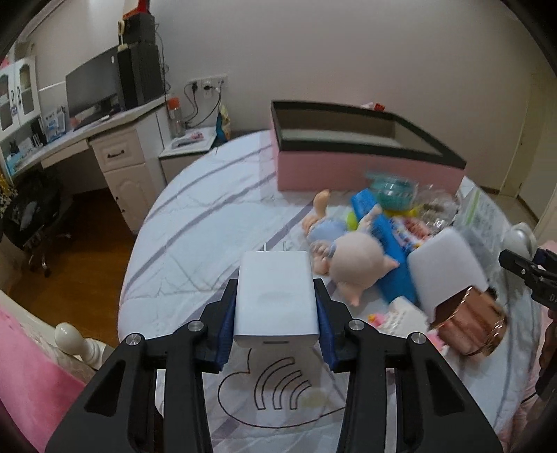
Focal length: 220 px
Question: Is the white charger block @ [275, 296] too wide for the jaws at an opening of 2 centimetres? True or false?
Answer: True.

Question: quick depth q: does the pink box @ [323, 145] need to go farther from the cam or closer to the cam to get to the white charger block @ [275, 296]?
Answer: Closer.

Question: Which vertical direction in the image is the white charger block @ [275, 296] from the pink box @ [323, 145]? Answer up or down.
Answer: Down.

